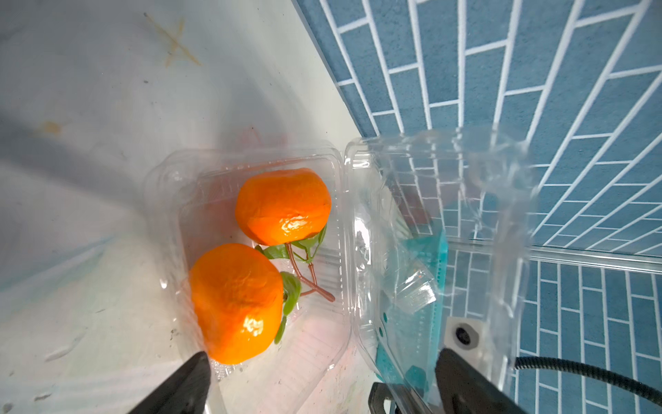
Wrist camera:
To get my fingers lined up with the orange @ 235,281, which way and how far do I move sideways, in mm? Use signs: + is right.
-45
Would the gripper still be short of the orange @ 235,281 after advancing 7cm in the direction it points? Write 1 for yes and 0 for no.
0
